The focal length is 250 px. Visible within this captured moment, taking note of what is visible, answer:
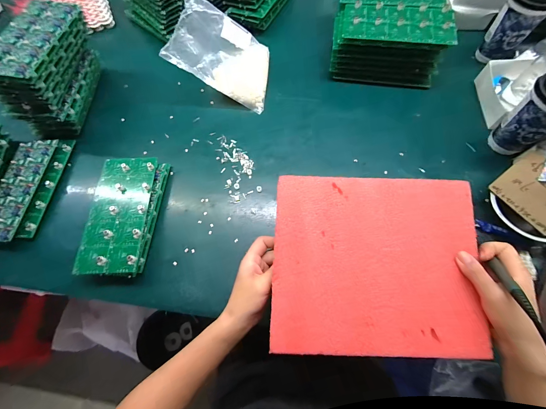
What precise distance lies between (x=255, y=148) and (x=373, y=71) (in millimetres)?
331

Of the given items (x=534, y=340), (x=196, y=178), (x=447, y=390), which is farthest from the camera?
(x=447, y=390)

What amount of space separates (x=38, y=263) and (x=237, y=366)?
42.7 centimetres

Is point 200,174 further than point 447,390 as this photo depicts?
No

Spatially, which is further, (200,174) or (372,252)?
(200,174)

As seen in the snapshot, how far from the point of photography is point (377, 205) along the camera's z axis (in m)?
0.323

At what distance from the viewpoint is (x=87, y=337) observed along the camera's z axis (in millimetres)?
1058

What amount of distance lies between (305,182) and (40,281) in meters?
0.538

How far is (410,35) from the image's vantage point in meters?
0.523

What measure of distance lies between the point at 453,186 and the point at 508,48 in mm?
542

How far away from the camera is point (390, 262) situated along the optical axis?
30.7 cm

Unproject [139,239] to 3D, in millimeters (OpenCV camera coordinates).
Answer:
(-233, 60, 429)

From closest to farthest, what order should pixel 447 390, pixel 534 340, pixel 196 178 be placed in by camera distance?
pixel 534 340 < pixel 196 178 < pixel 447 390

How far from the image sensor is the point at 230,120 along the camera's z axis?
0.581 metres

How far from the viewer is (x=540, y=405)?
27.4 centimetres

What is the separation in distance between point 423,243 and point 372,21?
501 mm

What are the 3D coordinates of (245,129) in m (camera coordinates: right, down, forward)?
(-0.062, -0.174, 0.567)

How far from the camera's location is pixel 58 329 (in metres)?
1.067

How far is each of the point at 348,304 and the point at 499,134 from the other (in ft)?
1.610

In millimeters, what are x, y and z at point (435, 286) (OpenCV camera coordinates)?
(202, 103, 307)

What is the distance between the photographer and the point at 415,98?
0.562 m

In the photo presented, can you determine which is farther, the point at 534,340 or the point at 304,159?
the point at 304,159

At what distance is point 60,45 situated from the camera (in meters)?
0.499
